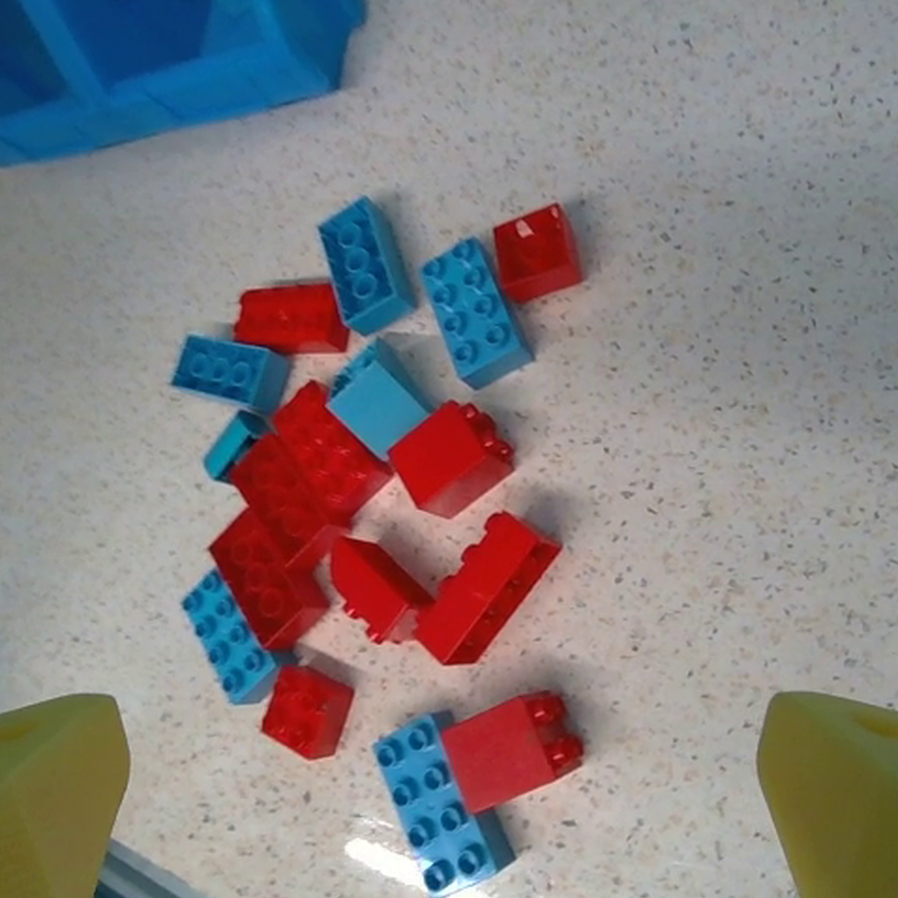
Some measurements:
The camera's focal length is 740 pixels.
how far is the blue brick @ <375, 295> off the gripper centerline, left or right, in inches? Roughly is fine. left by 1 in
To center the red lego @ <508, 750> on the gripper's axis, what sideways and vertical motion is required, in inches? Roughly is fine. right by 1 in, down by 6 in
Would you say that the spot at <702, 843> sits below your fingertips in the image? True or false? true
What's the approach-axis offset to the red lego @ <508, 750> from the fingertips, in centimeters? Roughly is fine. 13 cm
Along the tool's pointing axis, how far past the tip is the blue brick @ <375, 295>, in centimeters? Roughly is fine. 29 cm
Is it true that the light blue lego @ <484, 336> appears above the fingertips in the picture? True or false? true
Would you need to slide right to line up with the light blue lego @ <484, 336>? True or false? true
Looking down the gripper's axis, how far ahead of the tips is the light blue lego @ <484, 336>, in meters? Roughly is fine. 0.24 m
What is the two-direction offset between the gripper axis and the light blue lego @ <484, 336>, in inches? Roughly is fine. right by 1 in, down by 1 in
